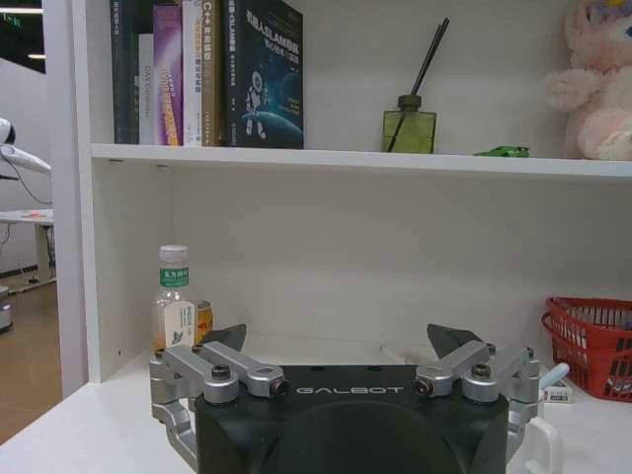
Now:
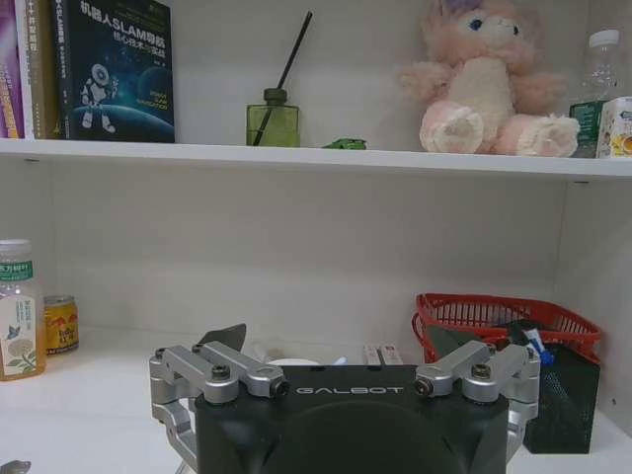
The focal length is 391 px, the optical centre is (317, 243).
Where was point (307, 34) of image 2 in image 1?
[440, 40]
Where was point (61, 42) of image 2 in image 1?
[232, 51]
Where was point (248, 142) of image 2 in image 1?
[383, 148]
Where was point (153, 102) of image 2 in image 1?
[289, 108]
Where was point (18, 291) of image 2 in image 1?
[177, 297]
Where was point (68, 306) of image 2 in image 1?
[206, 311]
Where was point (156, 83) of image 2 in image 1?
[292, 89]
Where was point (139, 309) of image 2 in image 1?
[257, 313]
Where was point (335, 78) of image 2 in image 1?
[466, 84]
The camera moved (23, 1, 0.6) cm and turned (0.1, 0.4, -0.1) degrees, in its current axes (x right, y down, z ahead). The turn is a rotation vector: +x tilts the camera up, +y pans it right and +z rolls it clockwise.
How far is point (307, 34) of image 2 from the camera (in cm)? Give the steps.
Same point in image 1: (440, 40)
Lens distortion: small
Corrected for the turn = (440, 40) rotated by (-0.1, -0.4, 0.1) degrees = (437, 42)
Shift in x = 437 - 307 = 130 px
Pixels from centre = 437 - 317 = 120 px
Depth = (focal length * move right - pixels from centre * move ahead) / shift = (391 * 23 - 120 * 0.6) / 130 = (8993 - 72) / 130 = 8921 / 130 = 68.6 cm
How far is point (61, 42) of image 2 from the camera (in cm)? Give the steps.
Same point in image 1: (232, 51)
Lens distortion: small
Corrected for the turn = (232, 51) rotated by (-0.1, -0.4, 0.1) degrees = (230, 51)
Shift in x = 230 - 61 = 169 px
Pixels from centre = 230 - 317 = -87 px
Depth = (focal length * move right - pixels from centre * move ahead) / shift = (391 * 23 - (-87) * 0.6) / 169 = (8993 - (-52.2)) / 169 = 9045.2 / 169 = 53.5 cm
